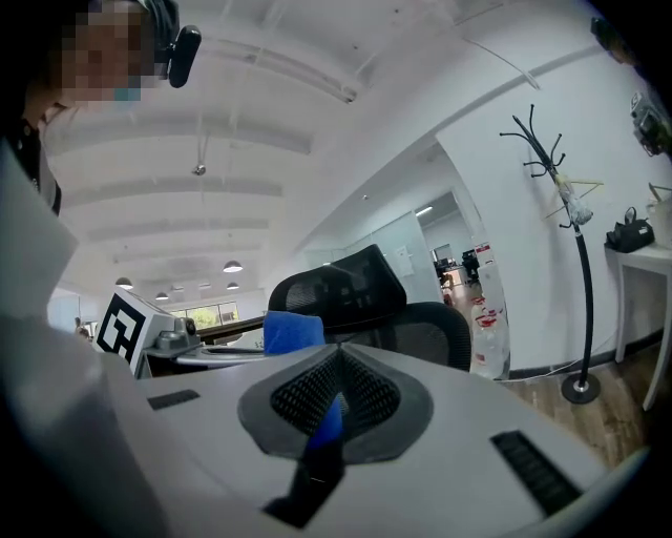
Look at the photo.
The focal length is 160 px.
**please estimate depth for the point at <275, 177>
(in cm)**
about 298.1 centimeters

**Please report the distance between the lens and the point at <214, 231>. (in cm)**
about 372.7 centimeters

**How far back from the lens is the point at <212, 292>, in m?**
about 5.596 meters

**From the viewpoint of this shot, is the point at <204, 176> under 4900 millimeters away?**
yes

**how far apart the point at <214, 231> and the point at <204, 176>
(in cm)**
about 191.8 centimeters

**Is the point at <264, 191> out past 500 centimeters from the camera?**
no

